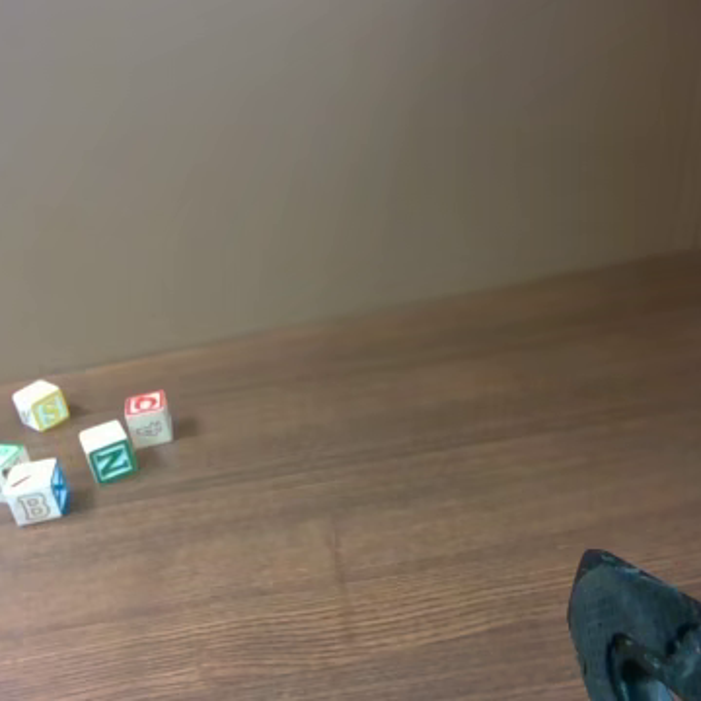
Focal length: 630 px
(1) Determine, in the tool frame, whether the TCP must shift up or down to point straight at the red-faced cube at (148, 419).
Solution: down
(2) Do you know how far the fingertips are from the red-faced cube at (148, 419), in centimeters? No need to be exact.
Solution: 39cm
